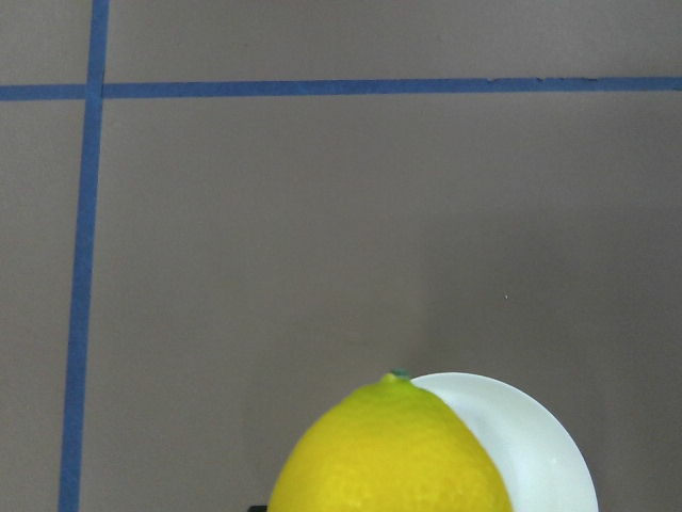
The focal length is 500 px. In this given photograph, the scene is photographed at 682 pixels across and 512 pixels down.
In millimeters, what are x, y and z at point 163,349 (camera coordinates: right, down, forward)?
(-94, 48, 261)

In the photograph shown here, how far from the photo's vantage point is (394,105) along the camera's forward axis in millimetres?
294

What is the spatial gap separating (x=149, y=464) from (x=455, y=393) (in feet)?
0.522

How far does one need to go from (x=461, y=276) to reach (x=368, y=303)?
5.5 centimetres

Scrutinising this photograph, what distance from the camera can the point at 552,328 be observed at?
0.273 metres

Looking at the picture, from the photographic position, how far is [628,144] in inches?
11.69

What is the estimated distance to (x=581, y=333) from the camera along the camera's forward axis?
273mm

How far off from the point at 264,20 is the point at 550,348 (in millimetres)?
253

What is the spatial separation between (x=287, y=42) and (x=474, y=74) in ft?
0.377

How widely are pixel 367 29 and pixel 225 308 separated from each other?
18.8 cm

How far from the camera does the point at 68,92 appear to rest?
0.935 ft

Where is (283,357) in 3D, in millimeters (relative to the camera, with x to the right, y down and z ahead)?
(-31, 52, 263)

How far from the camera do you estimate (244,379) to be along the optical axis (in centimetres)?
26.0

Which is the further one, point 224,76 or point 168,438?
point 224,76

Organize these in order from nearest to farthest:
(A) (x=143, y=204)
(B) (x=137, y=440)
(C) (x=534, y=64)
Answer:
(B) (x=137, y=440) < (A) (x=143, y=204) < (C) (x=534, y=64)

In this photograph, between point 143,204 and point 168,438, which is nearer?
point 168,438

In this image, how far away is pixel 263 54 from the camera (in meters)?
0.296

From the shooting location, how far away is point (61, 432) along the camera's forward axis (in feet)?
0.822

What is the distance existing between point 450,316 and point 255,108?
16.3 centimetres

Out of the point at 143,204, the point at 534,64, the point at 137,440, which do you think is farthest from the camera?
the point at 534,64

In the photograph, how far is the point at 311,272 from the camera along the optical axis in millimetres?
273

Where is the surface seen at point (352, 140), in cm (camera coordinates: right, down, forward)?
(0.6, -6.9, 28.9)
